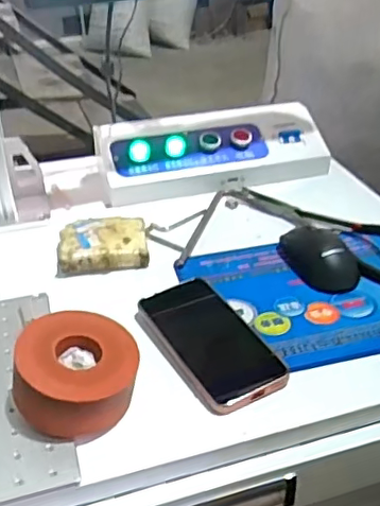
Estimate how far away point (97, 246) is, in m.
0.700
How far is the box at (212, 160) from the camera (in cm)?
87.9
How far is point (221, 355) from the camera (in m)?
0.573
